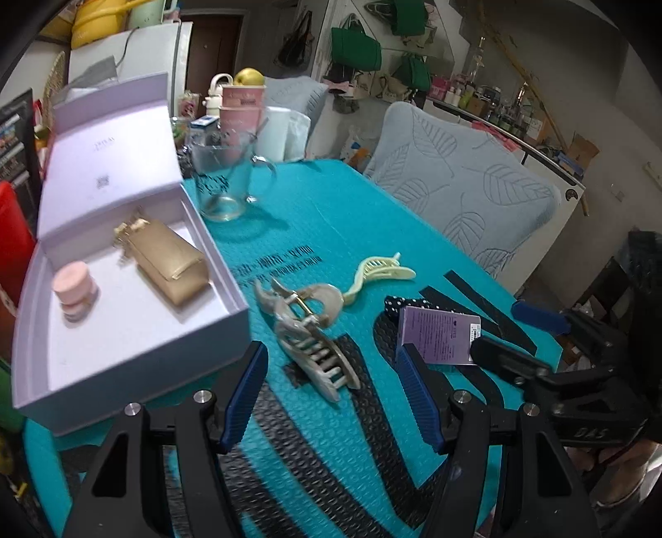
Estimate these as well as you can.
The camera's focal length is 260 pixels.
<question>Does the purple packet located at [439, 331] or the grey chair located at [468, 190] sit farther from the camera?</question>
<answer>grey chair</answer>
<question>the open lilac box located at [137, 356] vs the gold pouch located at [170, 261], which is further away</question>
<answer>gold pouch</answer>
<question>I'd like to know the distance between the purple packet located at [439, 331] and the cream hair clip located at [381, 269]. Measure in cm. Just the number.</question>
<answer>9.5</answer>
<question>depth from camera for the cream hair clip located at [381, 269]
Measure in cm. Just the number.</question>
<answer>27.5</answer>
